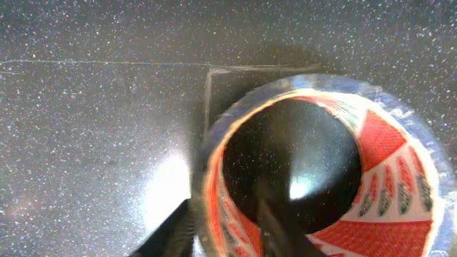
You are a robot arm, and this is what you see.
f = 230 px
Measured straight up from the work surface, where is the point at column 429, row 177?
Its height is 6 cm.
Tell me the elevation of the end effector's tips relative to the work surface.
I'd estimate 3 cm.
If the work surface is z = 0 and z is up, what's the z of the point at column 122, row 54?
Its height is 0 cm.
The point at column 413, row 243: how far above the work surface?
It's 6 cm up.
